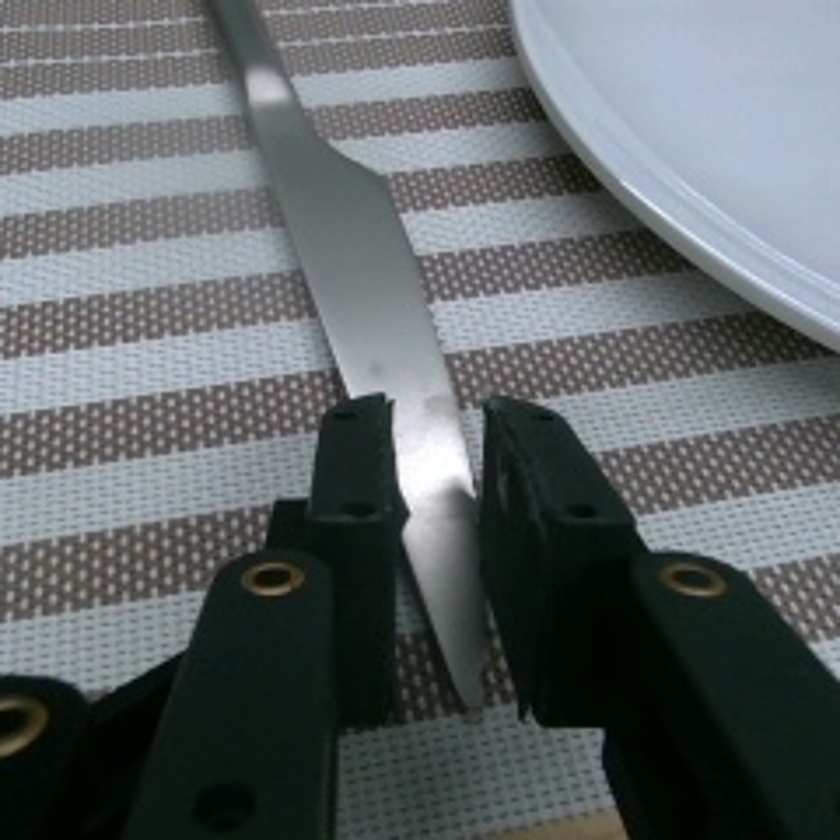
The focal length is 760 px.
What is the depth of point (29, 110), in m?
0.16
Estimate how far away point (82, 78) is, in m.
0.16
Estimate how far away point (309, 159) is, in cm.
14.9
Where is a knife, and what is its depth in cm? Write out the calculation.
Pixel: (362, 281)
Edge pixels: (332, 357), (430, 320)
Size in pixels = sqrt((430 - 332)^2 + (357 - 320)^2) = 105 px
Actual size: about 1.8 cm
Distance from the camera = focal length * actual size / size in pixels = 760 * 1.8 / 105 = 13.0 cm
